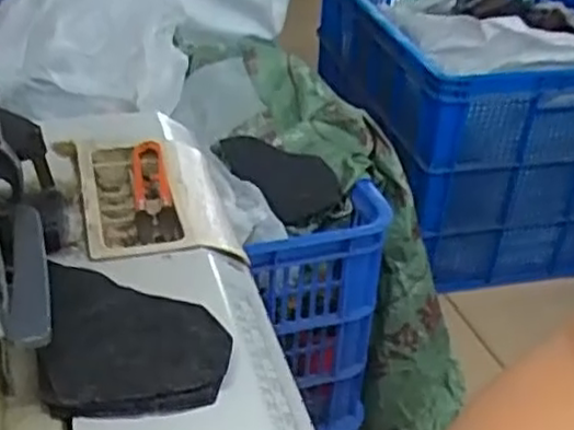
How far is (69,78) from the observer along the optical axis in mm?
936

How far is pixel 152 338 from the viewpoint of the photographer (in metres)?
0.40

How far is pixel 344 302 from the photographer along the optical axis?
80.9 cm

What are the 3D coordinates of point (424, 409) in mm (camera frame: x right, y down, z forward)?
(175, 249, 977)

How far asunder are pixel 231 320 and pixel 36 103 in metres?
0.60

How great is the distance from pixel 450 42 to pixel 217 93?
0.65m

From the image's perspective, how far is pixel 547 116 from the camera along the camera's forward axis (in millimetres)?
1400

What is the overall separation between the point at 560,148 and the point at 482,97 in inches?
8.68

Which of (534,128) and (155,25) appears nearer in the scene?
(155,25)

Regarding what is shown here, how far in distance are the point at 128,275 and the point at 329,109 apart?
502 millimetres

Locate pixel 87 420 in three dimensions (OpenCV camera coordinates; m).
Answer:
(-0.097, 0.100, 0.371)

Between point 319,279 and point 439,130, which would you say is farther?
point 439,130

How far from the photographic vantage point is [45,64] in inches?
36.87

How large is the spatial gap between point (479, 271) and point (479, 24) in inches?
19.24

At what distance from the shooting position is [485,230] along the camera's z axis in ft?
4.95

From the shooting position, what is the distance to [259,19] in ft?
4.12

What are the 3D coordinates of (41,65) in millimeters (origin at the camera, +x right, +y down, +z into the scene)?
(-302, -184, 937)

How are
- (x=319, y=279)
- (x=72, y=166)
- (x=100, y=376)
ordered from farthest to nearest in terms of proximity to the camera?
1. (x=319, y=279)
2. (x=72, y=166)
3. (x=100, y=376)

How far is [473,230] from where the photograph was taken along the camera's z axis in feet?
4.94

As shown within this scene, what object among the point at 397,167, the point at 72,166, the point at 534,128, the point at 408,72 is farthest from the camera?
the point at 408,72

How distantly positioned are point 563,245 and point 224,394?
1.30m

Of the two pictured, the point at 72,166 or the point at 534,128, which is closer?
the point at 72,166

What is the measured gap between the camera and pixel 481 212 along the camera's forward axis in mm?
1489
